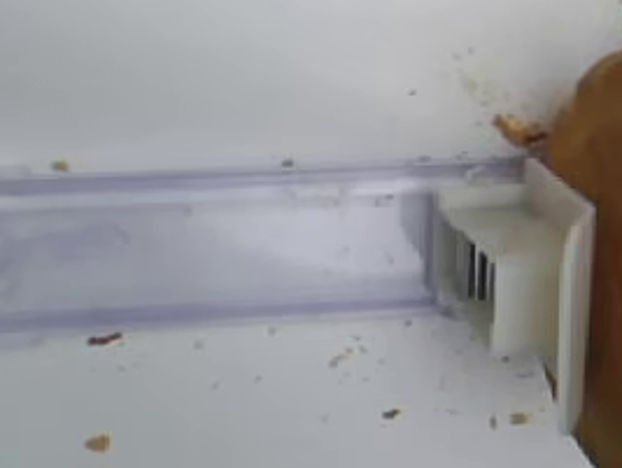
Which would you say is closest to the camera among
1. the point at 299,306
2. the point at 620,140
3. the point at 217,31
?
the point at 620,140

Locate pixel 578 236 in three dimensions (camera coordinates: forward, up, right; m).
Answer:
(0.192, 0.000, 0.045)

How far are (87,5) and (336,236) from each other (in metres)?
0.070

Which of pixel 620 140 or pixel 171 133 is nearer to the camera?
pixel 620 140

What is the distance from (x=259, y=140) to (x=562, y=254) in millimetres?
69

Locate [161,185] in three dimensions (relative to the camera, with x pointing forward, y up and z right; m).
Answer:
(0.238, 0.010, -0.031)

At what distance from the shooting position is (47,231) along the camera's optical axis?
238mm

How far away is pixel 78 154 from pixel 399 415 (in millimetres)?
95

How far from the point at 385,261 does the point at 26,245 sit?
7.6cm

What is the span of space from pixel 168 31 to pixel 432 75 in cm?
5.5

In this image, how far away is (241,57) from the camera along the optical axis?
9.10 inches

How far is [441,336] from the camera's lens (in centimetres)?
25.8

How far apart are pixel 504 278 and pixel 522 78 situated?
0.176ft

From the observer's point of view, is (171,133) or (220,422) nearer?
(171,133)

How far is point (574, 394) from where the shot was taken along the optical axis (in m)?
0.202

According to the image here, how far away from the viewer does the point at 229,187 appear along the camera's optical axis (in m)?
0.239

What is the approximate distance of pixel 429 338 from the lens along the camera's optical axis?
25.8 centimetres

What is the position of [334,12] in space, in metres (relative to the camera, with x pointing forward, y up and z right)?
(0.231, 0.045, 0.005)

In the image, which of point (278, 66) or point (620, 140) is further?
point (278, 66)

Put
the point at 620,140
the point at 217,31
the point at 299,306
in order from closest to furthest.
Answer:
the point at 620,140 < the point at 217,31 < the point at 299,306

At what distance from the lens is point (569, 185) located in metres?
0.217

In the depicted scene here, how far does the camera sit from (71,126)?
23.1cm

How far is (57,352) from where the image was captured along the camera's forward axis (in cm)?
24.8
